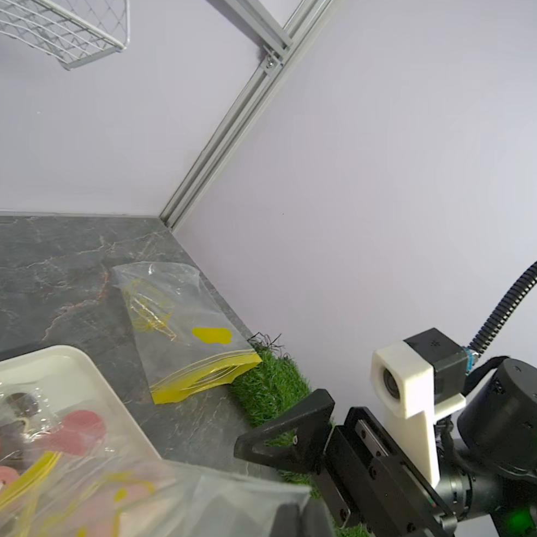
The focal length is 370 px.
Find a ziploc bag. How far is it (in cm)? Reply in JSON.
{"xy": [195, 353], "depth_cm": 50.4}
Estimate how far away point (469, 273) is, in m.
0.657
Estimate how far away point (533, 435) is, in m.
0.217
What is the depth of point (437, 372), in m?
0.178
